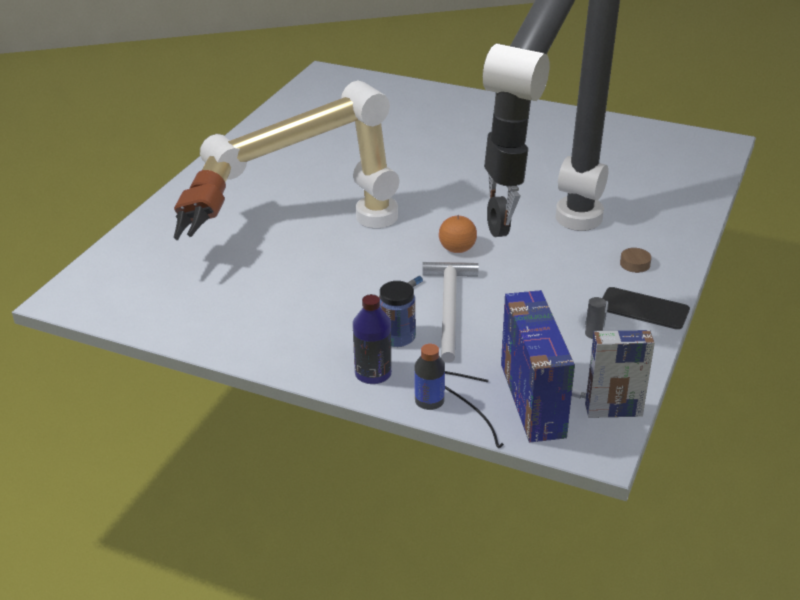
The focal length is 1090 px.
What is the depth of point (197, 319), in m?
2.044
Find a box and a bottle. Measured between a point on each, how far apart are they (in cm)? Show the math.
Box: at (619, 373), depth ~ 175.5 cm
Bottle: at (429, 378), depth ~ 179.0 cm
Gap in the image plane ~ 30.6 cm
Depth gap = 179.0 - 175.5 = 3.5 cm
Total distance = sqrt(gap in the image plane**2 + depth gap**2) = sqrt(30.6**2 + 3.5**2) = 30.8 cm
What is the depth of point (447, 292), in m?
2.064
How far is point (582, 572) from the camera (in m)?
2.444
